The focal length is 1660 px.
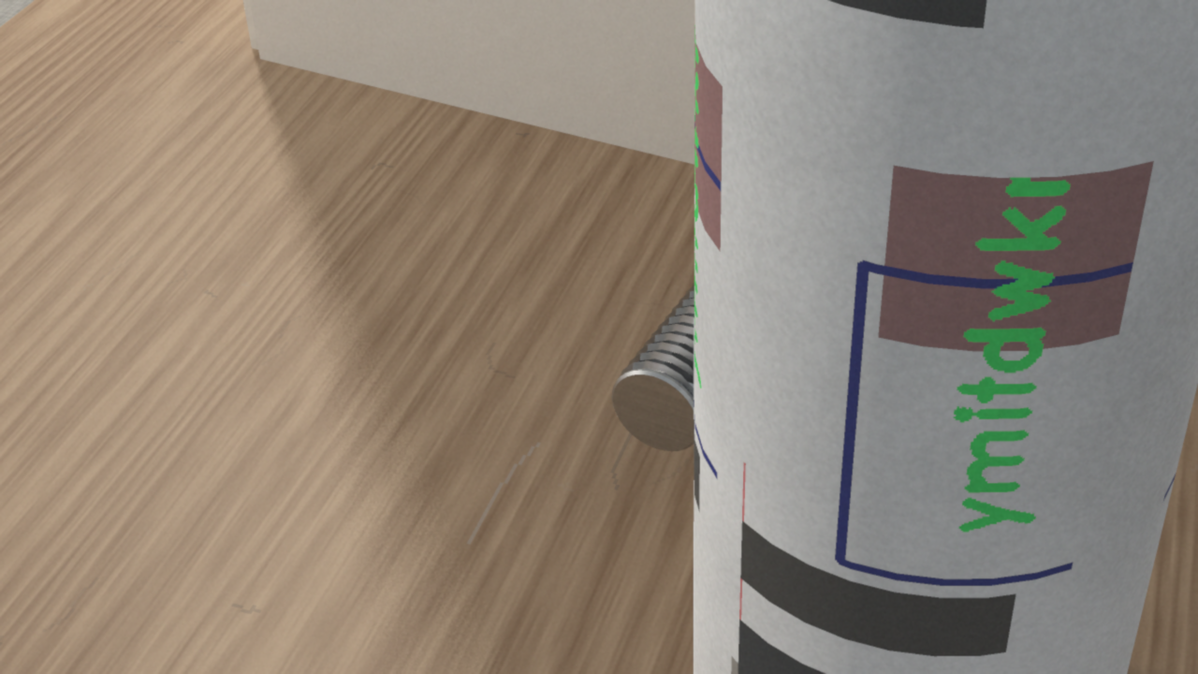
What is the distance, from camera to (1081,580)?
0.169 m

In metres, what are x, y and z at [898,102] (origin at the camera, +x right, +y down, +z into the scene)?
(0.024, -0.019, 0.134)

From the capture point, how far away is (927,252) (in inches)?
5.58

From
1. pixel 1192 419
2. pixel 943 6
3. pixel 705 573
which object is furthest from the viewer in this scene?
pixel 1192 419

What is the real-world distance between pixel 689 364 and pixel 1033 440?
0.341 feet

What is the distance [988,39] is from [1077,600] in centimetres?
6.8

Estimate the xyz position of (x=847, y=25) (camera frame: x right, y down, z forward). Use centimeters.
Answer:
(2.0, -2.5, 13.3)

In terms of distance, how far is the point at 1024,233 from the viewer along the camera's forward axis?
5.48 inches

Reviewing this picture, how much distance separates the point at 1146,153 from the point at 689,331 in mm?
128

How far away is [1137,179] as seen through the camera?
138 mm

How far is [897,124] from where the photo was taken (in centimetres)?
13.6

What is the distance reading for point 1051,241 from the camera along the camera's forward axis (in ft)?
0.459

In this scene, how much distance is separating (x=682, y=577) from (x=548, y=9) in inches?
5.43

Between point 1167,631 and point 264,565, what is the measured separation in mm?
136

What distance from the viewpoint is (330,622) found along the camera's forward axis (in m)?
0.249

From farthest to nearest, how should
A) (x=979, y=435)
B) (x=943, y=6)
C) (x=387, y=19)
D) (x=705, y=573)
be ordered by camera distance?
(x=387, y=19) > (x=705, y=573) > (x=979, y=435) > (x=943, y=6)

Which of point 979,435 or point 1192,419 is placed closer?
point 979,435

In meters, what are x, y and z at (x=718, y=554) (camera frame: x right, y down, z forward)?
(0.013, 0.024, 0.185)

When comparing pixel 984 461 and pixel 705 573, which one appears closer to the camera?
pixel 984 461

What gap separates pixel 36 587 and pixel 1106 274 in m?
0.179

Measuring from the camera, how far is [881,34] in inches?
5.18

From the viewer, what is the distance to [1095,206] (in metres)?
0.138
